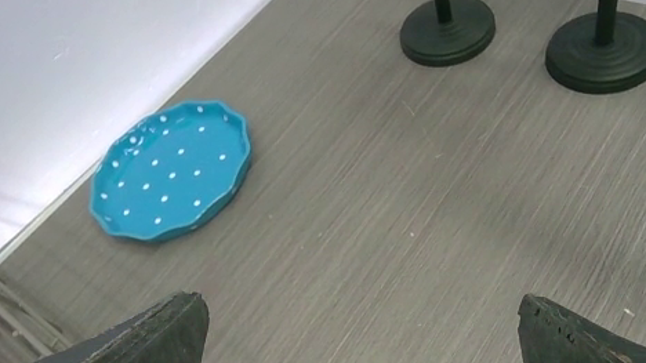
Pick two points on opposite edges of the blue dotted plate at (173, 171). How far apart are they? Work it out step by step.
True span ≈ 19.7 cm
Opposite edges: (101, 228), (243, 117)
Span in the image = √((243 - 101)² + (228 - 117)²) = 180 px
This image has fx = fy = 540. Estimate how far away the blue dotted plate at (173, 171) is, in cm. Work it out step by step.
Depth = focal length × true span / span in the image = 540 × 19.7 / 180 = 59.1 cm
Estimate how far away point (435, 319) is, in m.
0.454
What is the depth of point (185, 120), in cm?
65.8
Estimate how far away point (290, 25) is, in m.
0.734
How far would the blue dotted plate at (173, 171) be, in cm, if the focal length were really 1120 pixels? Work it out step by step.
Depth = focal length × true span / span in the image = 1120 × 19.7 / 180 = 122.6 cm
